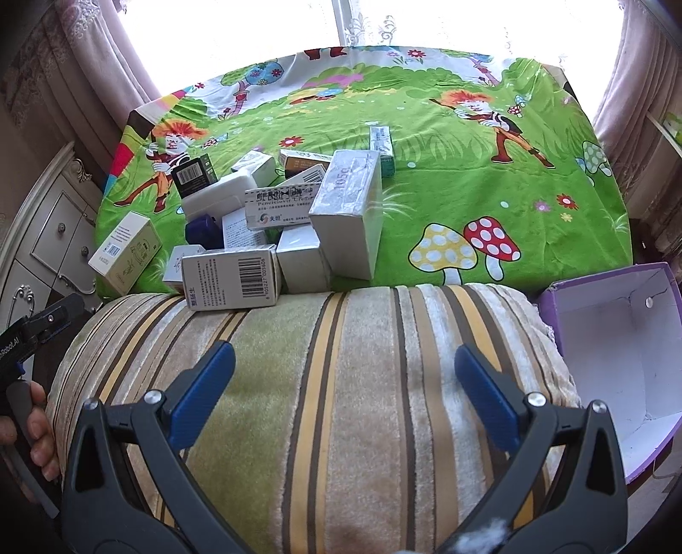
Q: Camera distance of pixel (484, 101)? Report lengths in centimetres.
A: 39.1 cm
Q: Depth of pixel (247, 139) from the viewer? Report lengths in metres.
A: 0.401 m
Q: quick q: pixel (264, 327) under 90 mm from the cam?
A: No
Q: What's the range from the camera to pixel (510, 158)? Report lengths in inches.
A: 11.5 in
